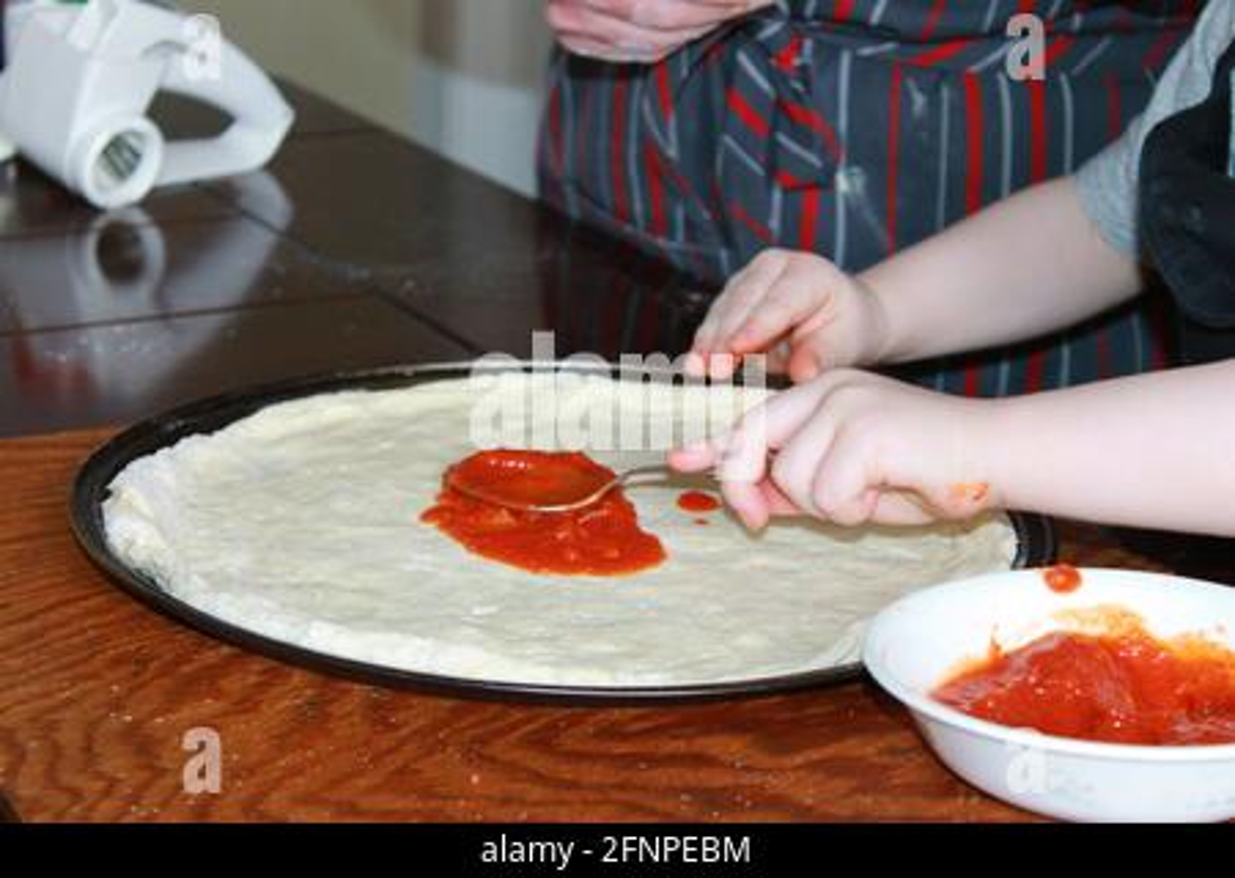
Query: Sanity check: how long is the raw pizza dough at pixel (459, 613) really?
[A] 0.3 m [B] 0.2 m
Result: [A] 0.3 m
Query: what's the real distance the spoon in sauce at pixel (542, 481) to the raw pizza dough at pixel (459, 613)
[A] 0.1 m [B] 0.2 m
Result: [A] 0.1 m
